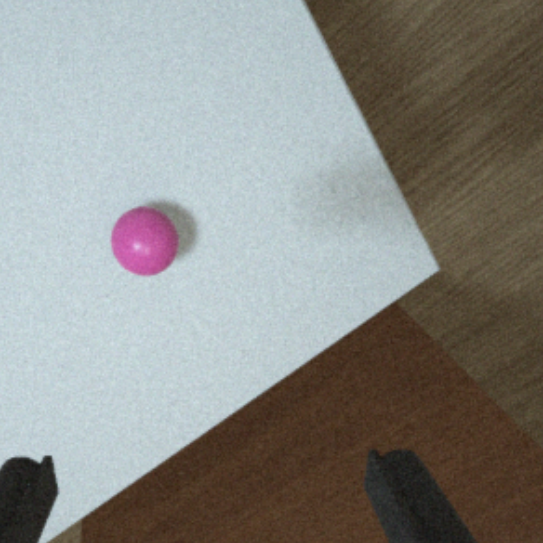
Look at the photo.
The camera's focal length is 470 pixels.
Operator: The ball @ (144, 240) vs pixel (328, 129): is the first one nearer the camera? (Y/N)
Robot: Y
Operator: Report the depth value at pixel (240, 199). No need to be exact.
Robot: Maybe 327 mm.
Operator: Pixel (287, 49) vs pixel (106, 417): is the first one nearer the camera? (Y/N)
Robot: Y
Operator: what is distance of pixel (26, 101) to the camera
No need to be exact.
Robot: Depth: 265 mm.
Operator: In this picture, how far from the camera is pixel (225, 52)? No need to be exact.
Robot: The camera is 287 mm from pixel (225, 52).
